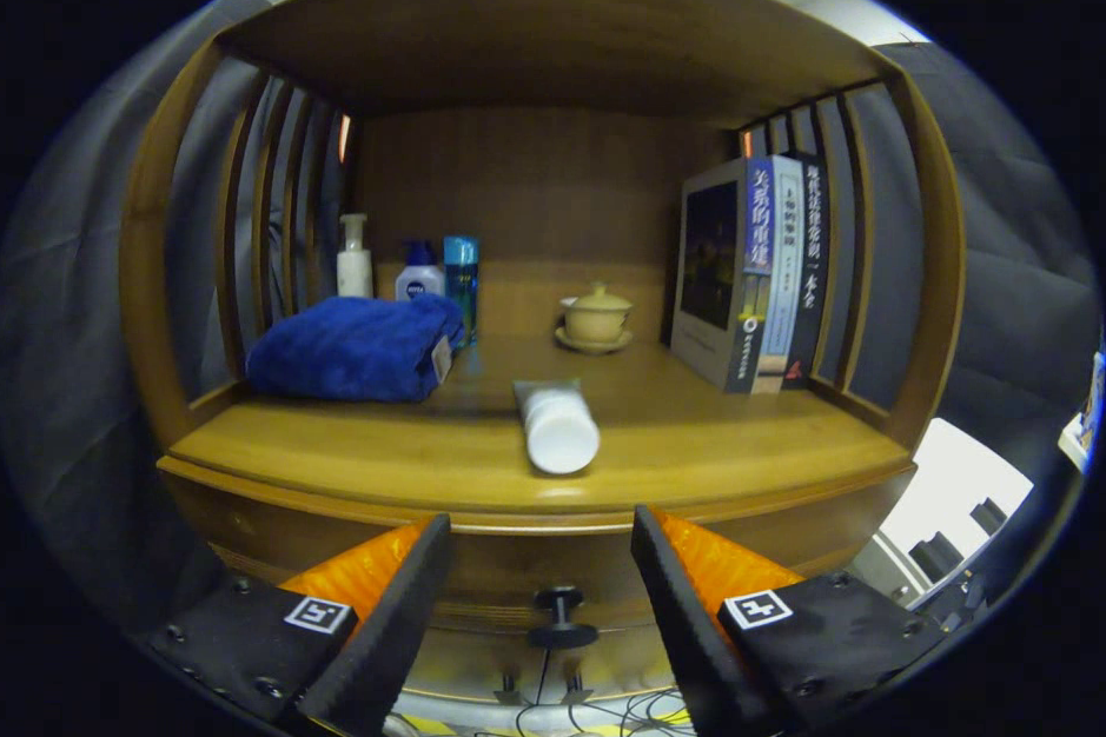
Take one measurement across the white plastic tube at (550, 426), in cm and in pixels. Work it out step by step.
Real span ≈ 3.7 cm
Opposite edges: (522, 432), (593, 417)
Span in pixels = √((593 − 522)² + (432 − 417)²) = 73 px
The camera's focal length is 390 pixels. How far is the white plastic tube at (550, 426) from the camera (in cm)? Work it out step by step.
Distance from the camera = focal length × real span / span in pixels = 390 × 3.7 / 73 = 19.8 cm
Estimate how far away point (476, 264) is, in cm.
43.6
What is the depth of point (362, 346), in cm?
27.0
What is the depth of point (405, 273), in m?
0.430
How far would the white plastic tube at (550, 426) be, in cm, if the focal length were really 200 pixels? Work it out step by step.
Distance from the camera = focal length × real span / span in pixels = 200 × 3.7 / 73 = 10.1 cm
